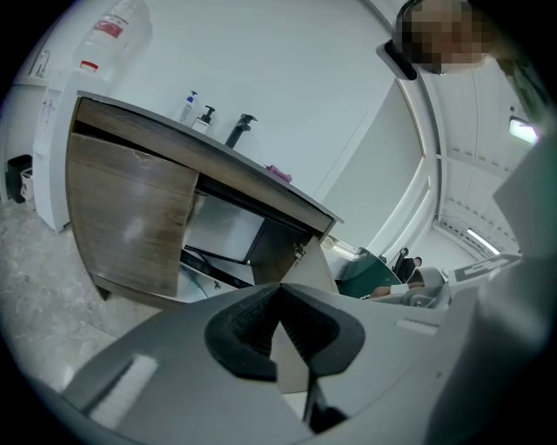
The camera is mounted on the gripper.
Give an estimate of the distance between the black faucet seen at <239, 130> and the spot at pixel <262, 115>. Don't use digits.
sixteen centimetres
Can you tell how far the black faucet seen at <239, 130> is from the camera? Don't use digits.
fifty centimetres
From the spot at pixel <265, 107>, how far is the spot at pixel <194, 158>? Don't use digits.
fifty-six centimetres
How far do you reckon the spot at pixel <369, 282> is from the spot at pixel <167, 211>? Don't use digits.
one hundred fifty centimetres
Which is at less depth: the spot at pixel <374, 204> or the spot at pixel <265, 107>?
the spot at pixel <265, 107>
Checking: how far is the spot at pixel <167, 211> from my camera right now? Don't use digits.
twenty-three centimetres
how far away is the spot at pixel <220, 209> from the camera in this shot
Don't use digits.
seventy-one centimetres
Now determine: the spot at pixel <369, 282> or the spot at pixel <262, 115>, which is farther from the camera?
the spot at pixel <369, 282>
